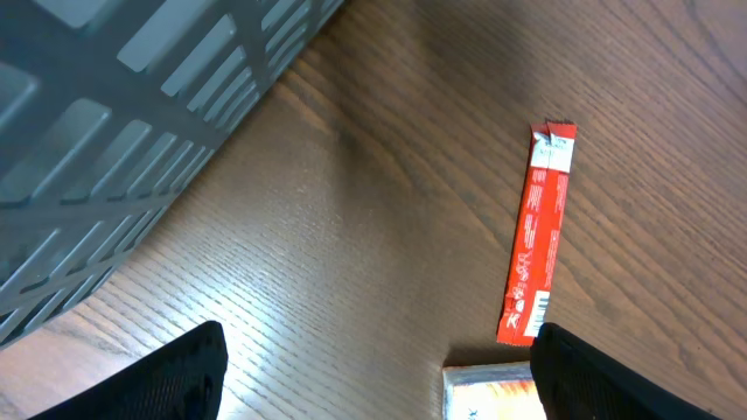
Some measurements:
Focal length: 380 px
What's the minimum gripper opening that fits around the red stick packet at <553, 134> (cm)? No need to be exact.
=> around 3cm
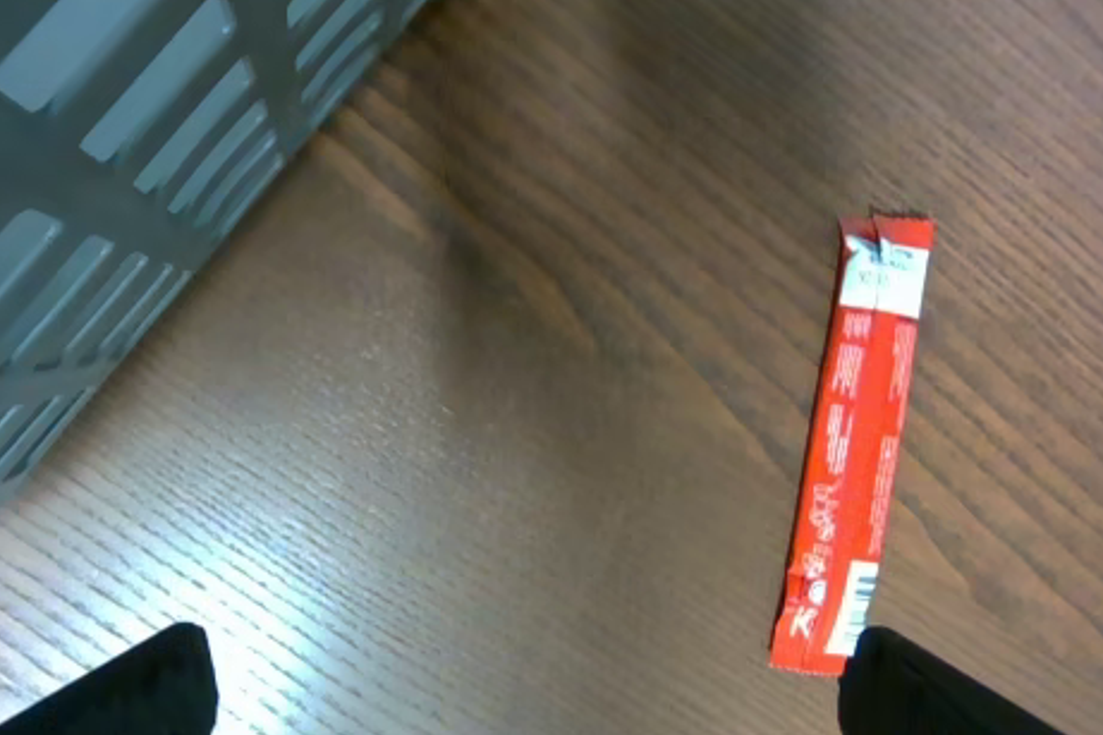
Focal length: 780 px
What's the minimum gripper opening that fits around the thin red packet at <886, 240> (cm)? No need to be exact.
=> around 3cm
